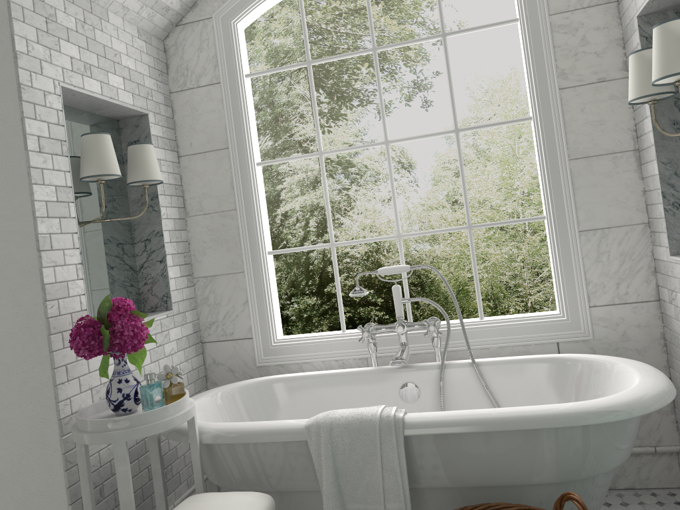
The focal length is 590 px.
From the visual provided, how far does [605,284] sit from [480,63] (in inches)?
225

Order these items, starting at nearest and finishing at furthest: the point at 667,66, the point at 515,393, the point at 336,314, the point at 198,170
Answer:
the point at 667,66 → the point at 515,393 → the point at 198,170 → the point at 336,314

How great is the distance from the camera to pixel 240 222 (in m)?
3.41

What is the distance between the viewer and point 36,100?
2.41 m

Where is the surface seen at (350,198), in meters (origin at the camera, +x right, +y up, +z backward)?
(0.15, 0.46, -8.49)

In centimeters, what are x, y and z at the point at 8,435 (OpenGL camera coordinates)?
(-133, -83, -237)

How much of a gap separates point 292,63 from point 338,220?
2410mm

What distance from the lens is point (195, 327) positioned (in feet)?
11.3

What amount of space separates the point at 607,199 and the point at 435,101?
18.0ft

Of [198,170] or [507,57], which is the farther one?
[507,57]

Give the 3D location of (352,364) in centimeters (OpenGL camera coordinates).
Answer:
(7, -75, -327)

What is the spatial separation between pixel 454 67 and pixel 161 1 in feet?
18.3

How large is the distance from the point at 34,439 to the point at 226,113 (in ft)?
6.36

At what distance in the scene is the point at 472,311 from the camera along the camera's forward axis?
8098 millimetres

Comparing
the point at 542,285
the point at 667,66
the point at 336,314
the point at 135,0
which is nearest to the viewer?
the point at 667,66

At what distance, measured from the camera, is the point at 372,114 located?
8389mm

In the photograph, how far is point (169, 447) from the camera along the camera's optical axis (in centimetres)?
302

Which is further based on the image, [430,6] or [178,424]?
[430,6]

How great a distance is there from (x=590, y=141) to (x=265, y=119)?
6391 millimetres

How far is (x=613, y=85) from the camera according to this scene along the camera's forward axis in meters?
2.93

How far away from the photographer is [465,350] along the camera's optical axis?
3125mm

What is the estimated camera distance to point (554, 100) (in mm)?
2999

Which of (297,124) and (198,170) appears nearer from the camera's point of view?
(198,170)
